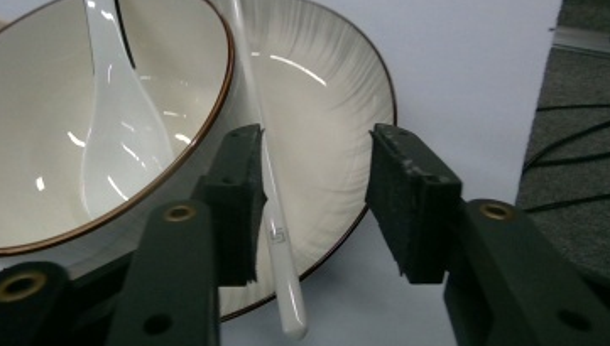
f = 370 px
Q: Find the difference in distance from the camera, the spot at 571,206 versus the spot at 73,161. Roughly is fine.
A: Approx. 27 in
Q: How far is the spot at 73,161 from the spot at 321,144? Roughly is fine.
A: Approx. 4 in
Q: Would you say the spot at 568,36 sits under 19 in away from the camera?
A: No
